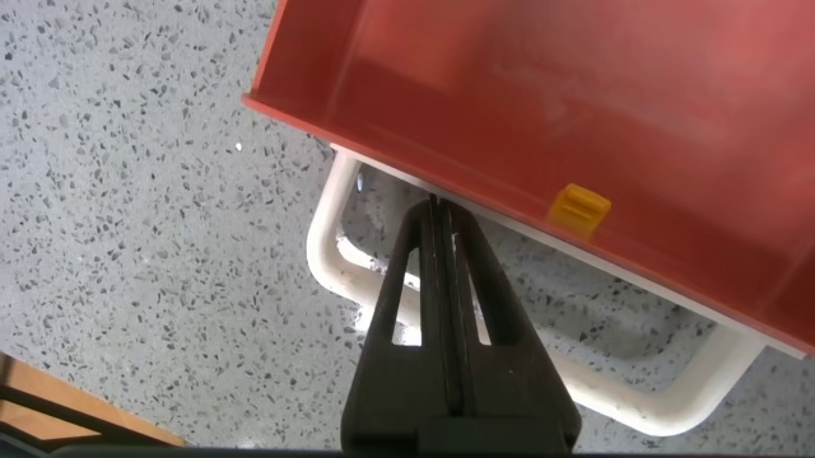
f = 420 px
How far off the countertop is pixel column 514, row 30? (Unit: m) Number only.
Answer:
0.000
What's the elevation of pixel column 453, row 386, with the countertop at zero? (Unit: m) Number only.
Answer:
0.101
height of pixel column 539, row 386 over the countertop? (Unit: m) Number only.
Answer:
0.100
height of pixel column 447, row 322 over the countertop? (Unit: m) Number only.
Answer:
0.088
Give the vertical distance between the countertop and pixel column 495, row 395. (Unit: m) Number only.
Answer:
0.103
